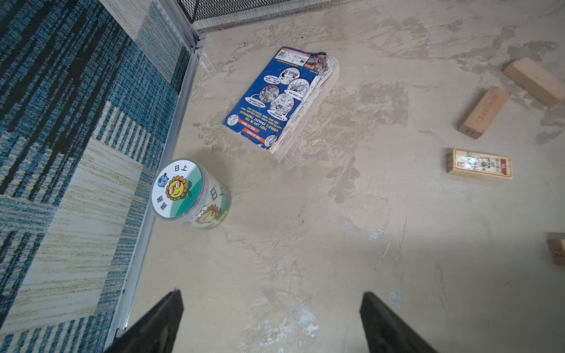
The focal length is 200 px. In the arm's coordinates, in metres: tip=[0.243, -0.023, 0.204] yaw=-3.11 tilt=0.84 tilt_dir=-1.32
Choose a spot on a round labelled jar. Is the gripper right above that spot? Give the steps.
Round labelled jar: at (191, 194)
Where the gripper would land: (302, 259)
Gap right in the image ~ -0.131 m
Gap up in the image ~ 0.076 m
Image right, in the arm's axes = (cos(yaw), sin(yaw)) = (cos(-3.11), sin(-3.11)) = (-1.000, -0.032)
Image up, in the arm's axes = (-sin(yaw), cos(yaw)) = (0.032, -1.000)
Move = gap right * image right + gap up * image up = -0.131 * (-1.000, -0.032) + 0.076 * (0.032, -1.000) = (0.133, -0.072) m
Goal = tip + move = (0.243, -0.023) + (0.133, -0.072) = (0.376, -0.095) m
Length of the move = sqrt(0.133**2 + (-0.072)**2) = 0.151 m
Lined up (within 0.02 m)? 0.151 >= 0.02, so no
